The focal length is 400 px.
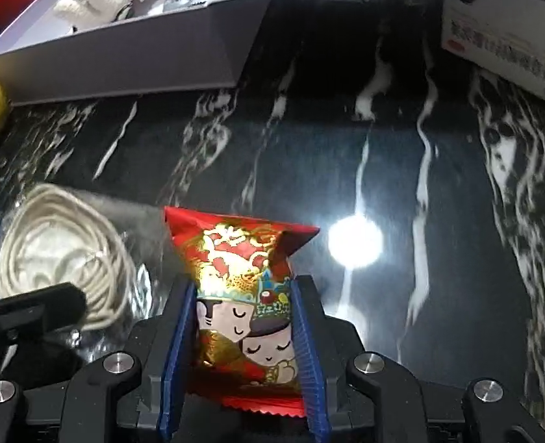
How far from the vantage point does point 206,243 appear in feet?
0.392

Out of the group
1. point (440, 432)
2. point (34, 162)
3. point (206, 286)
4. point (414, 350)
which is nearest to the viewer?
point (440, 432)

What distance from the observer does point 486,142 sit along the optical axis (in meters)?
0.179

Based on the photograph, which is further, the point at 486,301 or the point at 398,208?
the point at 398,208

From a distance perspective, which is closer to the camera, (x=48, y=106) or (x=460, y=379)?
(x=460, y=379)

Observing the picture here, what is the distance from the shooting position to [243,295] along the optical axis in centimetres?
11.2

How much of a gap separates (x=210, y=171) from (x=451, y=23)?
0.544 ft

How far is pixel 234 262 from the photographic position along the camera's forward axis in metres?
0.115

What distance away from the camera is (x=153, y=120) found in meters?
0.236

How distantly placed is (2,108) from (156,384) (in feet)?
0.955

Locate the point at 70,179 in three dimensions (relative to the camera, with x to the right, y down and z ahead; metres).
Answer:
(-0.125, -0.024, 0.224)

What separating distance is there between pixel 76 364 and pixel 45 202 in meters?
0.079

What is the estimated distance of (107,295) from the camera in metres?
0.159

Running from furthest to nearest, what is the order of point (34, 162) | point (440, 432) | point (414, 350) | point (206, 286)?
point (34, 162)
point (414, 350)
point (206, 286)
point (440, 432)

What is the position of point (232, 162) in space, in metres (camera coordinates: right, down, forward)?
(-0.020, -0.031, 0.205)

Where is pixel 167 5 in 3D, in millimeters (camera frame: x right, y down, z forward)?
(-91, -189, 307)

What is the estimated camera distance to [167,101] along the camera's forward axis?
244 mm

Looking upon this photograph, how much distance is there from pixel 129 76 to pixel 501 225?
0.236m

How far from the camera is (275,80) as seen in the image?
234 millimetres

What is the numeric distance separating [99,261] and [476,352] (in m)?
0.157

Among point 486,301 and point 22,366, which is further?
point 22,366

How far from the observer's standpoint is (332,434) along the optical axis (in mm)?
69

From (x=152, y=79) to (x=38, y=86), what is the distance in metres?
0.111
